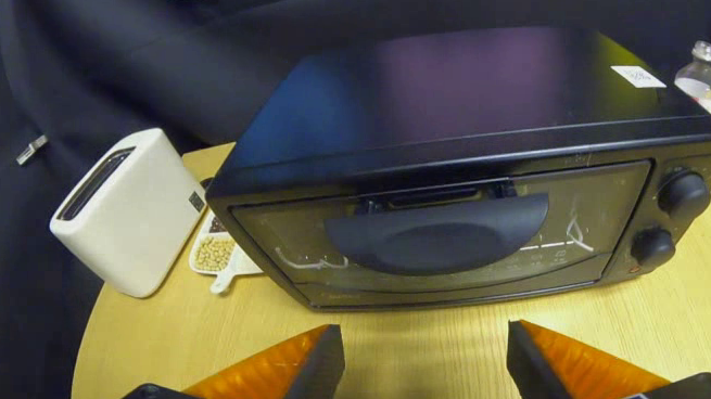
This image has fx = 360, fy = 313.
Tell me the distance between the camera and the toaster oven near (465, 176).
15.4 centimeters
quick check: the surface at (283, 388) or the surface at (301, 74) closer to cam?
the surface at (283, 388)
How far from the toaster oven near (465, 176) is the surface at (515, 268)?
10.7 centimeters
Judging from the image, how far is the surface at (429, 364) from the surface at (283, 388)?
19.0 centimeters
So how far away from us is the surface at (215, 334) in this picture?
32.7 centimeters
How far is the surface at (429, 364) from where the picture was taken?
25.3 centimeters
